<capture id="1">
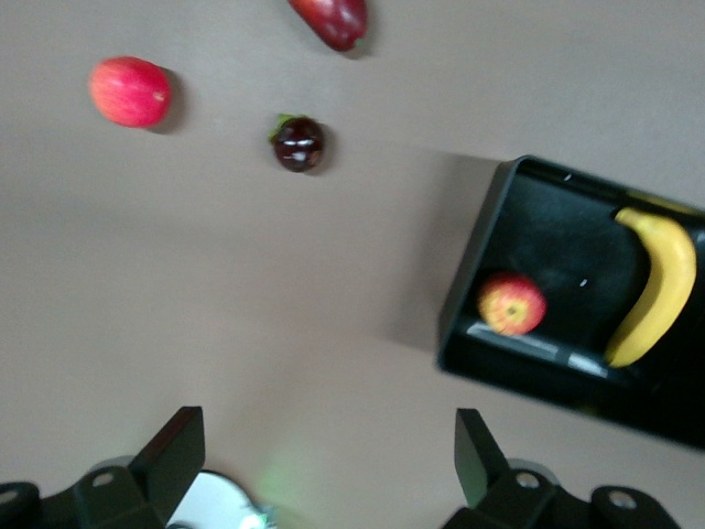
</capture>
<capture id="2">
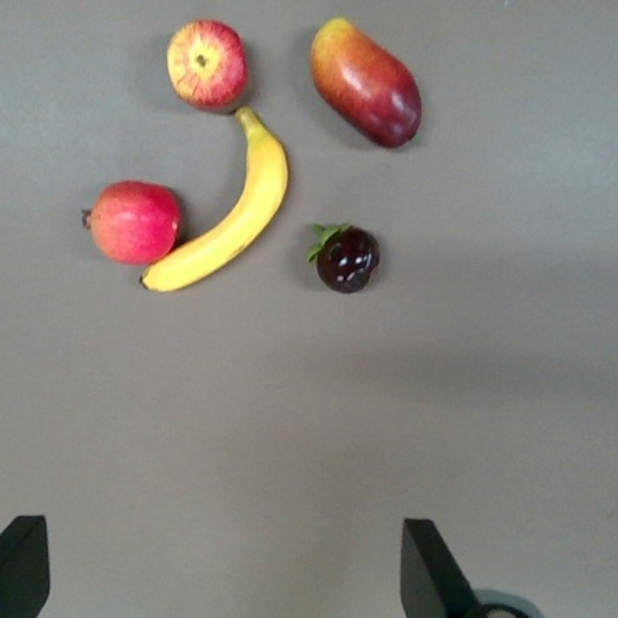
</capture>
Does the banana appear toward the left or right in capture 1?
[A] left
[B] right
B
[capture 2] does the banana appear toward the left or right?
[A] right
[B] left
B
